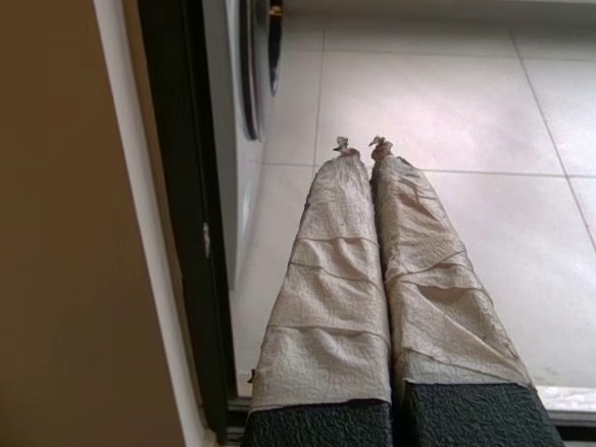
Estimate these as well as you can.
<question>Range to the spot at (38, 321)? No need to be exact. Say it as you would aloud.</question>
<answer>fifty-six centimetres</answer>
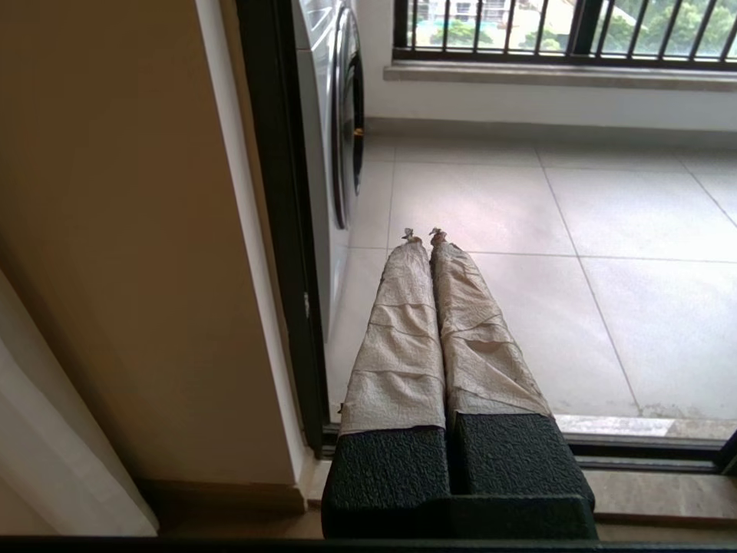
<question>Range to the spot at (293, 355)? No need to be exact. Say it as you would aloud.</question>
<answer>seventy-one centimetres</answer>
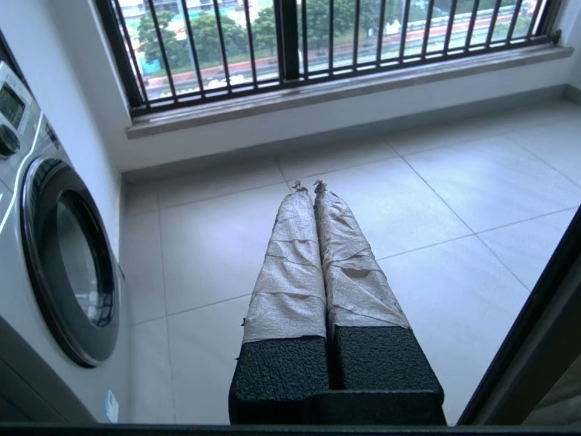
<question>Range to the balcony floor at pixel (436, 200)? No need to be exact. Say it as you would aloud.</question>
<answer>one hundred seventy-five centimetres</answer>
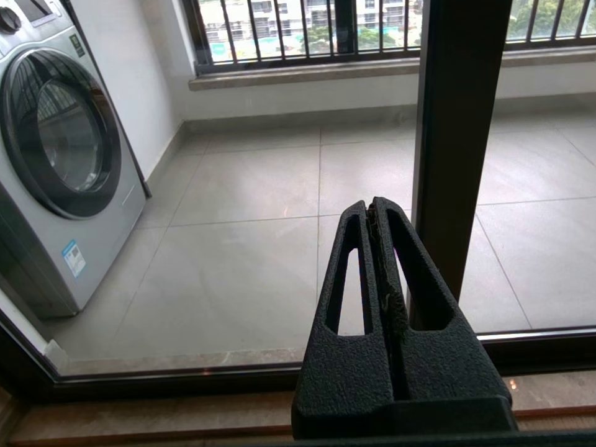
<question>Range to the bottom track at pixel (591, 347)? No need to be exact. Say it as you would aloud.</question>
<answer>ninety-seven centimetres</answer>
